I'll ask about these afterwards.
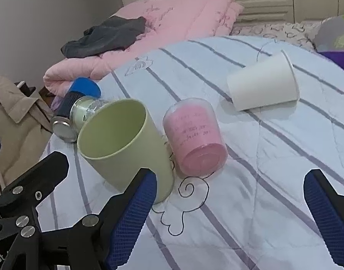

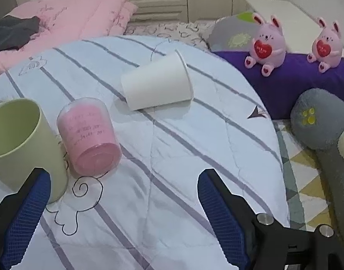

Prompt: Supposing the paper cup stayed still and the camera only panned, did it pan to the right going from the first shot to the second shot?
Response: yes

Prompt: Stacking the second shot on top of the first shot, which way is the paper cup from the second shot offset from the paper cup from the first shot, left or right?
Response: left

